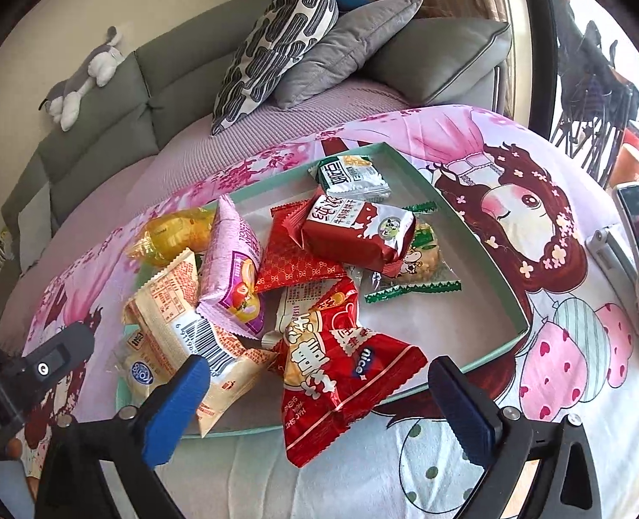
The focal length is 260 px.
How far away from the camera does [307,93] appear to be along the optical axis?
0.463m

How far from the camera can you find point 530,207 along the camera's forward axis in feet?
0.608

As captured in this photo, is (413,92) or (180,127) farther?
(180,127)

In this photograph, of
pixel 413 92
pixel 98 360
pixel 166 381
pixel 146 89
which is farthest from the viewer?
pixel 146 89

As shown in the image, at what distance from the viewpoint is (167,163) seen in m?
0.517

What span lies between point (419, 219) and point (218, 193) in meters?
0.272

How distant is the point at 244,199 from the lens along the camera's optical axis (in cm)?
27.9

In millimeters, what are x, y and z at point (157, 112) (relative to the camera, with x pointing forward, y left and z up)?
(768, 625, 591)

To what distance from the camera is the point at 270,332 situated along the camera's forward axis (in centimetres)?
16.2

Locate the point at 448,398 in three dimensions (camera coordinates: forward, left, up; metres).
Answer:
(0.079, -0.048, -0.050)

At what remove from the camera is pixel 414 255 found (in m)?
0.167

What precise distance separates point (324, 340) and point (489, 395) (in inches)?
4.13

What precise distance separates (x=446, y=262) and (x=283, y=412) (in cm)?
14.3

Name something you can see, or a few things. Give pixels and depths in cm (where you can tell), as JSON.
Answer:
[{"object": "pink pack", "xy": [233, 272], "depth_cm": 15.3}, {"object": "beige barcode pack", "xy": [192, 337], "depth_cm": 11.8}, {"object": "shallow mint-green tray", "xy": [478, 243], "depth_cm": 15.2}, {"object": "plush toy", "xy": [81, 83]}, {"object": "red milk-biscuit pack", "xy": [354, 231], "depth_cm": 15.4}, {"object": "large red pack", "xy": [337, 375], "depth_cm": 9.7}]

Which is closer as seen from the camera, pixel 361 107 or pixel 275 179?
pixel 275 179

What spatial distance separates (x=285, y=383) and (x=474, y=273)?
138 mm

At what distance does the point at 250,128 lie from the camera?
463 millimetres

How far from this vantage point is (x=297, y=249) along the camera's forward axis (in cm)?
18.1
